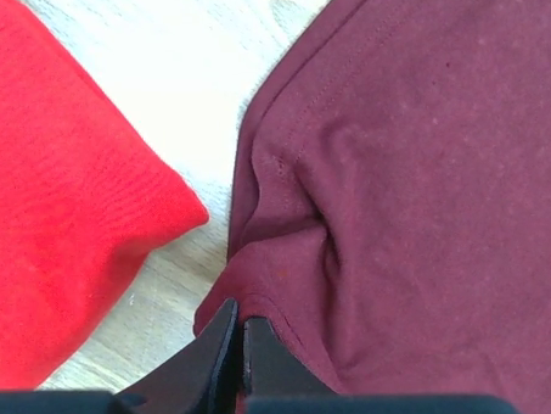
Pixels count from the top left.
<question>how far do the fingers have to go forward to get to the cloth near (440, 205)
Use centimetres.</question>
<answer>The cloth near (440, 205) is 8.3 centimetres ahead.</answer>
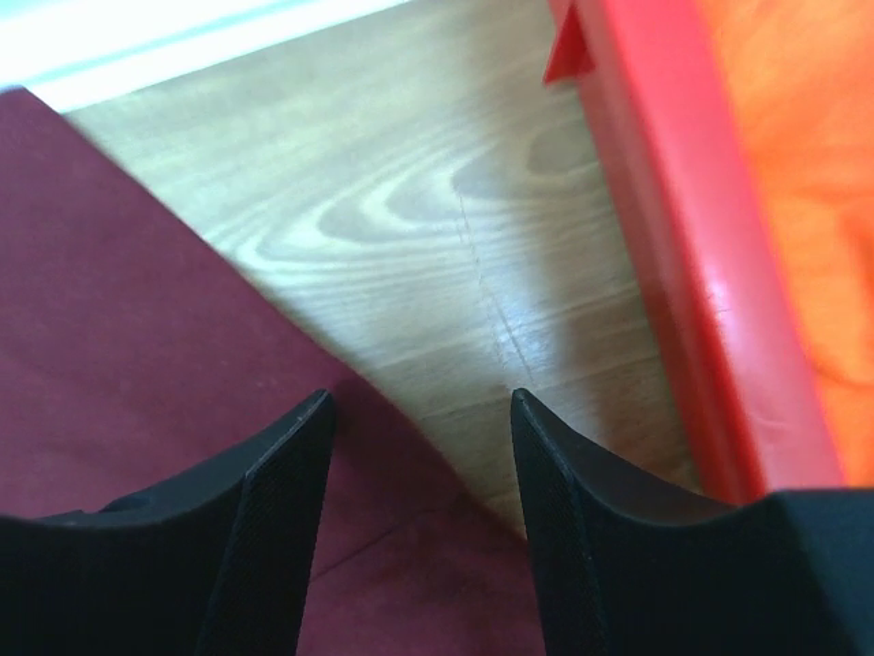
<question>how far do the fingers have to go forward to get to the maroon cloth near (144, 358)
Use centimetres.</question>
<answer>The maroon cloth near (144, 358) is 1.7 centimetres ahead.</answer>
